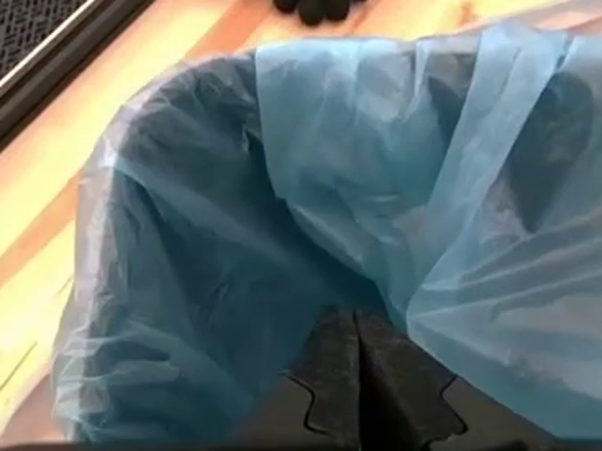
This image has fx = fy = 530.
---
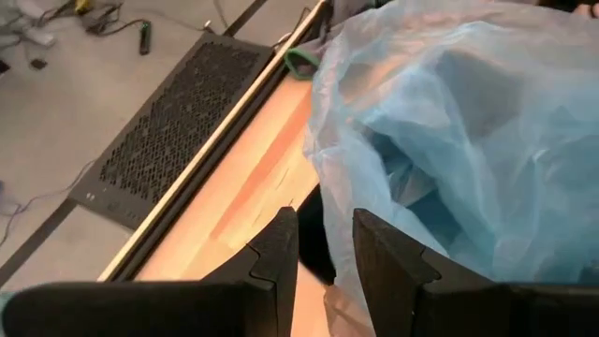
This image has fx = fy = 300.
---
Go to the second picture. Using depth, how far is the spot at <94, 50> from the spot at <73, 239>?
1.219 m
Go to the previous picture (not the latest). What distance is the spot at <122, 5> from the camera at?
0.403 m
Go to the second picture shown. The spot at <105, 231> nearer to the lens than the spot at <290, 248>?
no
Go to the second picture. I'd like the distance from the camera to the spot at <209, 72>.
0.838 m
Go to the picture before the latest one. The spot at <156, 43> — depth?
0.400 m
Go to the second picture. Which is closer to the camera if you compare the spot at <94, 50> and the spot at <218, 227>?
the spot at <218, 227>
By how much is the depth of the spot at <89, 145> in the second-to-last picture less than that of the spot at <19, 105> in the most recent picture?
1.268 m
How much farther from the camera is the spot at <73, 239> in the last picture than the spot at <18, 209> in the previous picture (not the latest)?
0.905 m
